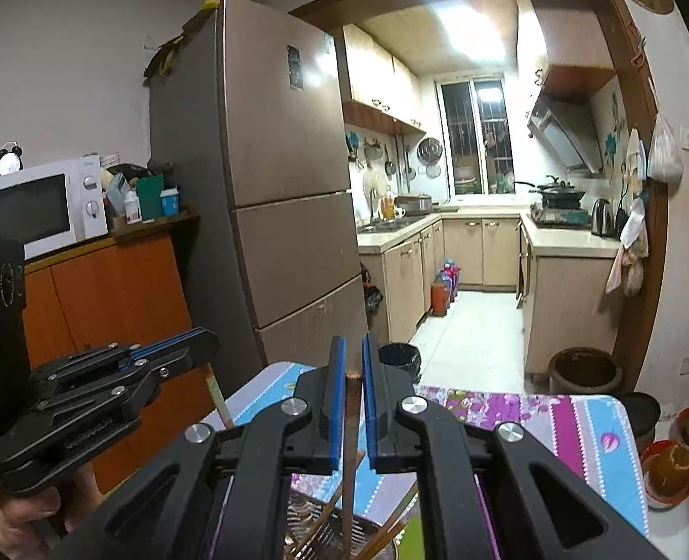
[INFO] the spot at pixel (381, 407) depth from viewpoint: 3.2 in
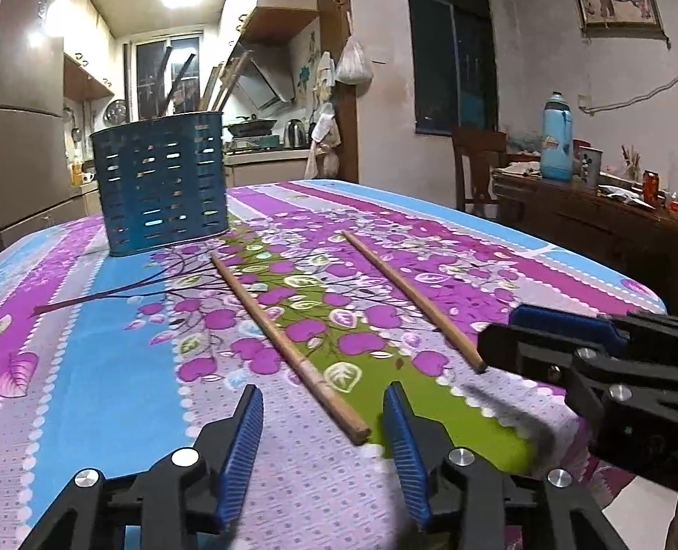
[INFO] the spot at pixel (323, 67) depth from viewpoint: 60.1 in
